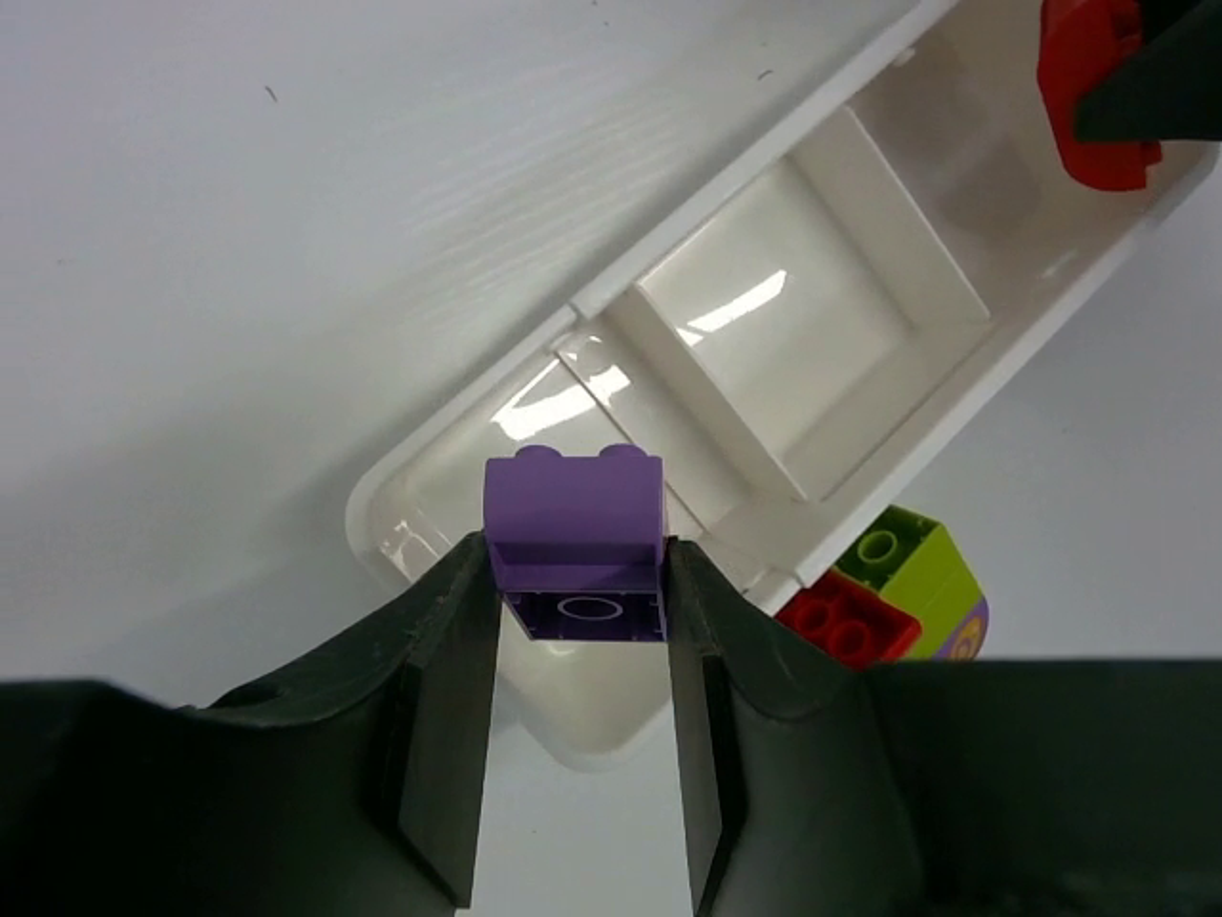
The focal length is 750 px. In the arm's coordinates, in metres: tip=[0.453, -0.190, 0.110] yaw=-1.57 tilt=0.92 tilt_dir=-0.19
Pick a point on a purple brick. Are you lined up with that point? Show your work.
Purple brick: at (575, 512)
Where the gripper would land if it went straight down: (584, 552)
Offset right in the picture ≈ -0.005 m
Offset up in the picture ≈ 0.008 m
Picture right, in the arm's axes = (cos(yaw), sin(yaw)) = (cos(-1.57), sin(-1.57)) = (0.001, -1.000)
Picture up, in the arm's axes = (-sin(yaw), cos(yaw)) = (1.000, 0.001)
Move = offset right * picture right + offset up * picture up = -0.005 * (0.001, -1.000) + 0.008 * (1.000, 0.001) = (0.008, 0.005) m
Goal = tip + move = (0.453, -0.190) + (0.008, 0.005) = (0.461, -0.185) m
Distance to move = sqrt(0.008^2 + 0.005^2) = 0.009 m
Lined up (within 0.02 m)? 0.009 < 0.02, so yes
